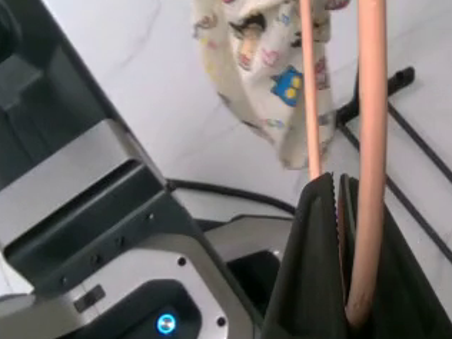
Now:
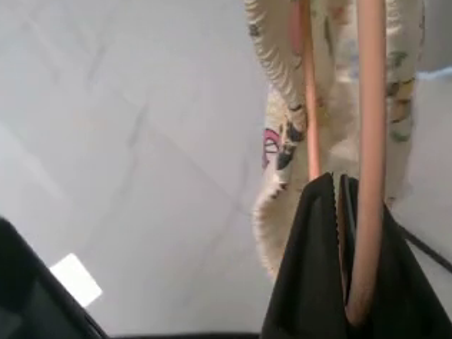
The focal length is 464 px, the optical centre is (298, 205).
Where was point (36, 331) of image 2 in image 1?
[56, 86]
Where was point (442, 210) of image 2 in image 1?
[447, 114]
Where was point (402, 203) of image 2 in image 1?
[410, 100]
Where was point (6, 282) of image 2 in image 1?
[32, 41]
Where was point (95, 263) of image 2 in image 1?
hidden
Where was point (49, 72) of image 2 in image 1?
out of view
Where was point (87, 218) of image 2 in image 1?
[103, 60]
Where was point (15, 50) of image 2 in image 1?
out of view
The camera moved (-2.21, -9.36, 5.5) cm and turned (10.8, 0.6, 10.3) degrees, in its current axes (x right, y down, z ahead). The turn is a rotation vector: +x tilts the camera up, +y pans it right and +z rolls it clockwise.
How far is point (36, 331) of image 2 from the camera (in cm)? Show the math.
Match in image 1: (56, 86)
Lens distortion: small
Without the rotation = (56, 86) rotated by (-10.8, -0.6, -10.3) degrees = (46, 219)
Disparity in y = 219 − 331 = -112 px
Pixels from centre = 219 − 205 = 14 px
Depth = (focal length × move down − pixels from centre × move ahead) ÷ disparity = (464 × (-9.36) − 14 × 5.5) ÷ (-112) = (-4343.04 − 77) ÷ (-112) = -4420.04 ÷ (-112) = 39.5 cm
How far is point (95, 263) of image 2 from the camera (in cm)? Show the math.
Match in image 1: hidden, so can't triangulate
Depth by eye ≈ 122.4 cm
